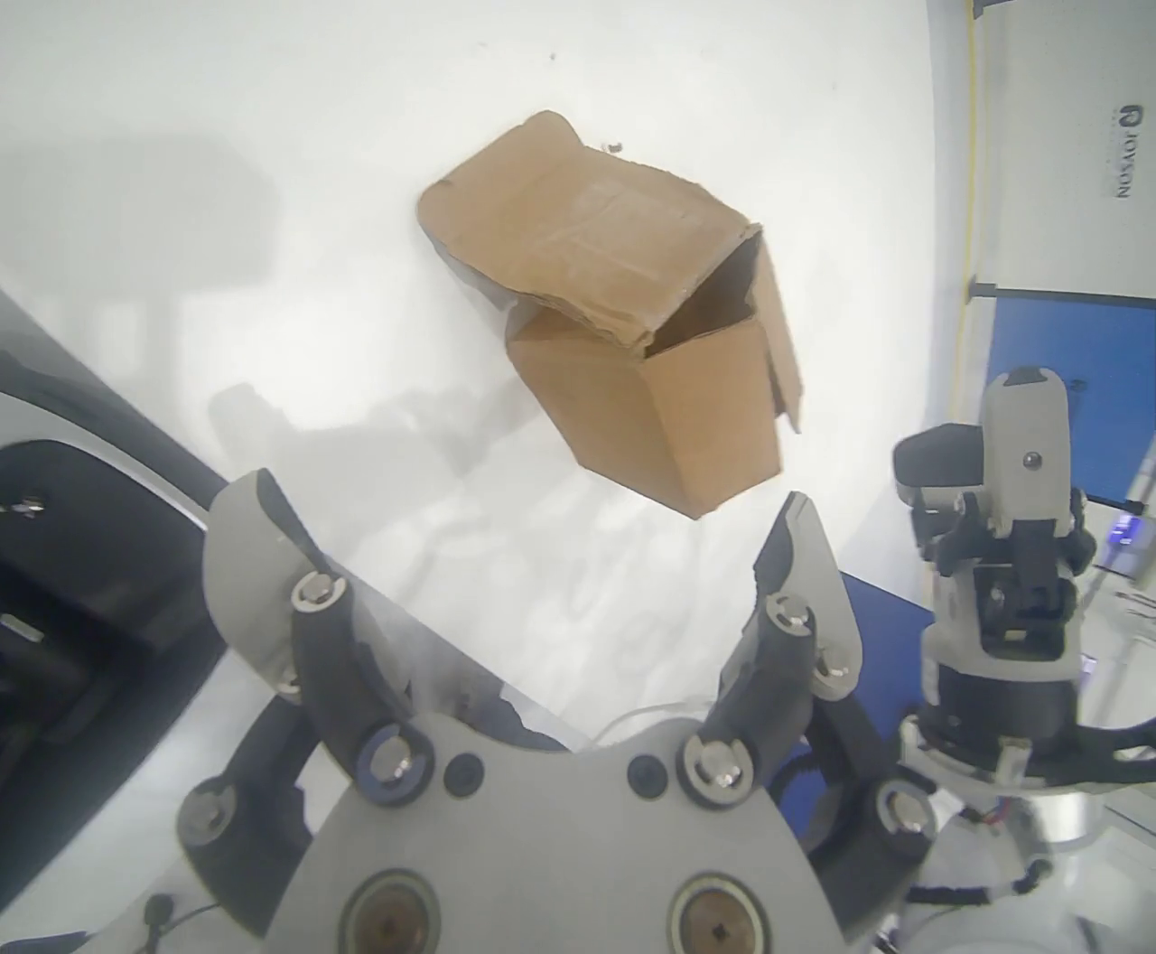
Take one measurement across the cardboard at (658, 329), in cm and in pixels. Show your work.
Actual size ≈ 16.7 cm
Opposite edges: (523, 124), (759, 482)
Size in the image = √((759 − 523)² + (482 − 124)²) = 429 px
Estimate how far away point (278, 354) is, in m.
0.144
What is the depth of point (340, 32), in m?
0.125
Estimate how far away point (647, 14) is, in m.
0.181
